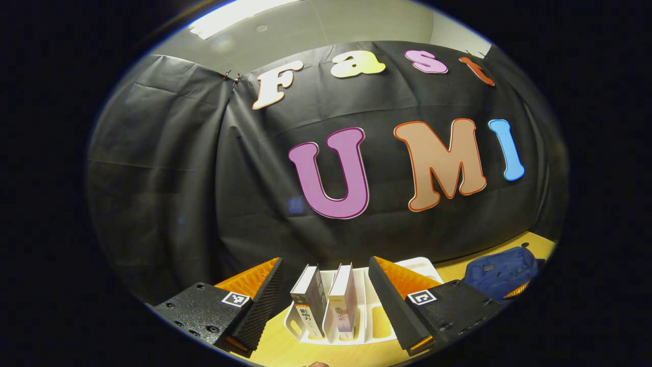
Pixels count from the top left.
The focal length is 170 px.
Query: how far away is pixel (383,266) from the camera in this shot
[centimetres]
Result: About 11 centimetres from the camera.
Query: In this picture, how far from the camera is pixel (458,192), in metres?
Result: The depth is 0.41 metres.
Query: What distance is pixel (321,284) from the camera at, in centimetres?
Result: Looks like 35 centimetres.
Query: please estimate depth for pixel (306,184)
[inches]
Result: Close to 23 inches.
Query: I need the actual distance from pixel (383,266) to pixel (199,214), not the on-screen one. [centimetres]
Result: Looks like 63 centimetres.
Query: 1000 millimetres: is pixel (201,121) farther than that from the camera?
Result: No.
